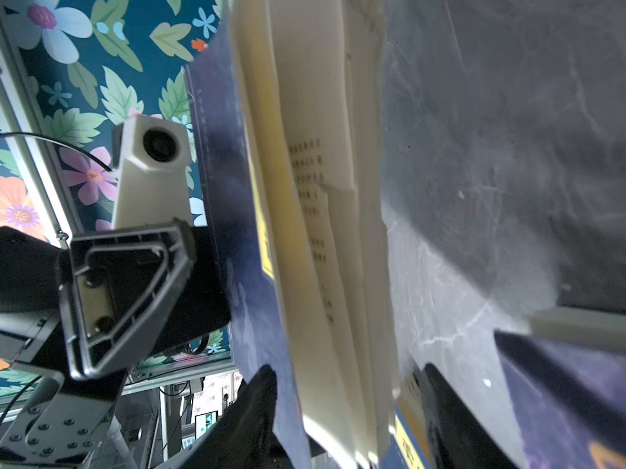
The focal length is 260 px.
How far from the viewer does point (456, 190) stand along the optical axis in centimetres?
15.8

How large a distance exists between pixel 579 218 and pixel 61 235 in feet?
1.99

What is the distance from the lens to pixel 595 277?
92 mm

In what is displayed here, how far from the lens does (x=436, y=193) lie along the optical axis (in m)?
0.18

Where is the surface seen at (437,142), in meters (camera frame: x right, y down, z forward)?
(0.086, -0.060, 0.172)

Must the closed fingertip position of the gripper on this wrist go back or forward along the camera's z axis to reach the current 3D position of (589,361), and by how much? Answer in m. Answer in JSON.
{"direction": "back", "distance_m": 0.027}

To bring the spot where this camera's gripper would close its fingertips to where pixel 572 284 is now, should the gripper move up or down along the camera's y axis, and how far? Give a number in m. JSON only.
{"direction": "up", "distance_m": 0.028}

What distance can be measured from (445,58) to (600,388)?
17.5 centimetres

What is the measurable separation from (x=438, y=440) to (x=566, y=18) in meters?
0.16

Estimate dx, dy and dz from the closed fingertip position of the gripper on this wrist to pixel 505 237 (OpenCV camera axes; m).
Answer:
(0.090, -0.046, 0.033)

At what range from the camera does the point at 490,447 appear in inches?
2.26

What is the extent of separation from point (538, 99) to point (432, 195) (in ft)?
0.27

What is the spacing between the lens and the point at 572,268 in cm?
9.9

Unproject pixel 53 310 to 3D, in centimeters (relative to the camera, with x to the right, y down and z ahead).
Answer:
(-17.1, 4.7, 20.2)

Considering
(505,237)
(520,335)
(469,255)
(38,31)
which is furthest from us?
(38,31)

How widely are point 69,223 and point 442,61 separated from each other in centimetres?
54.8

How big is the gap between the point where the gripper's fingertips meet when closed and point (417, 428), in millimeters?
135

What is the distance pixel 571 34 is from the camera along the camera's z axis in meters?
0.09

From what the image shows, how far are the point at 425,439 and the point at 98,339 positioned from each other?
0.657ft

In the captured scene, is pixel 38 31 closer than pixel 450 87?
No

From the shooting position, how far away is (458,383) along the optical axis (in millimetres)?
168

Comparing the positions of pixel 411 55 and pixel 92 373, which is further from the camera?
pixel 411 55

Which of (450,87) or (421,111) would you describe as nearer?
(450,87)

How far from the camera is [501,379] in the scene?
5.38 inches

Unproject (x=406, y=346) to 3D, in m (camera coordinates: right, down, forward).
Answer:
(0.082, 0.091, 0.224)

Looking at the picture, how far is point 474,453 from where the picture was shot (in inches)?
2.22

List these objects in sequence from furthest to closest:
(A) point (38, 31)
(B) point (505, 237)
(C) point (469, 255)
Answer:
(A) point (38, 31)
(C) point (469, 255)
(B) point (505, 237)
